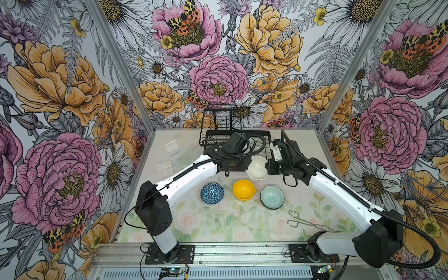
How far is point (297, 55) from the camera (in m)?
0.91
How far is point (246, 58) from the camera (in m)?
0.92
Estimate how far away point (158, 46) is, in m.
0.87
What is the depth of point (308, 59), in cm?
92.0
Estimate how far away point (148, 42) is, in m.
0.85
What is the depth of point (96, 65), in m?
0.77
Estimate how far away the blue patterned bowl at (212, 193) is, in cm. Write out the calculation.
Edges: (207, 203), (217, 183)
Physical size ≈ 11.2 cm
Apparent size = sqrt((217 - 207)^2 + (203 - 183)^2) = 22 px
Focal length ≈ 180 px
Distance = focal length * physical size / apparent size = 180 * 11.2 / 22 = 91.6 cm
